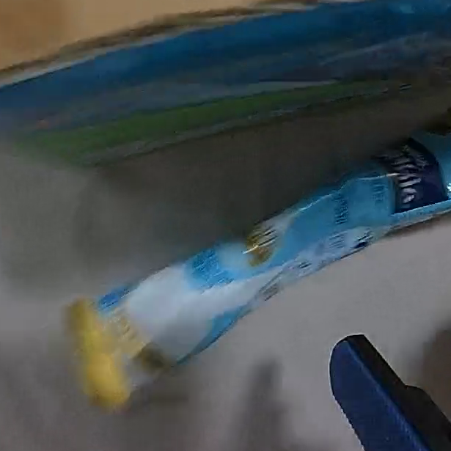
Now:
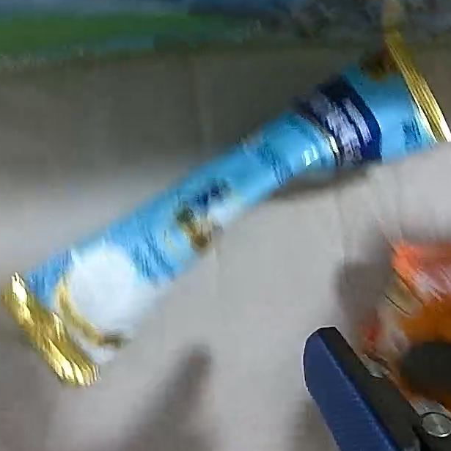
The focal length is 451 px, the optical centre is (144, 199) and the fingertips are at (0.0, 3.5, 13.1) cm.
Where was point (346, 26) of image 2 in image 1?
out of view
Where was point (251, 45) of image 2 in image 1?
[387, 99]
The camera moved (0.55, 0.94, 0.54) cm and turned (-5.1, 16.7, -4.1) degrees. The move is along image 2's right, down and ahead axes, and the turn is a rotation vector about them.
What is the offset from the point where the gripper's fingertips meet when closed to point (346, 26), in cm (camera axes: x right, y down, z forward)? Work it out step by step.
Match in image 1: out of view, so can't triangulate
Depth by eye ≈ 12.9 cm
Right of the camera ≈ 6.6 cm
Down from the camera ≈ -5.7 cm
From the fingertips = (right, down, depth) − fingertips = (6.6, -5.7, 12.9) − (0.0, 3.5, 13.1) = (6.6, -9.2, -0.2) cm
Between the fingers? no
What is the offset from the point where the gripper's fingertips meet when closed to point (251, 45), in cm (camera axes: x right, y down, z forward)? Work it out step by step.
Match in image 1: (387, 99)
Lens distortion: large, but it mostly cancels out here
Without the rotation = (387, 99) rotated by (5.1, -16.7, 4.1) degrees = (247, 80)
Shift in y = 80 − 45 = 35 px
Pixels from centre = 80 − 199 = -119 px
Depth = (focal length × move down − pixels from centre × move ahead) / shift = (451 × 0.94 − (-119) × 0.54) / 35 = (423.94 − (-64.26)) / 35 = 488.2 / 35 = 13.9 cm
Right of the camera ≈ 3.5 cm
Down from the camera ≈ -5.1 cm
From the fingertips = (right, down, depth) − fingertips = (3.5, -5.1, 13.9) − (0.0, 3.5, 13.1) = (3.5, -8.6, 0.8) cm
Between the fingers? no
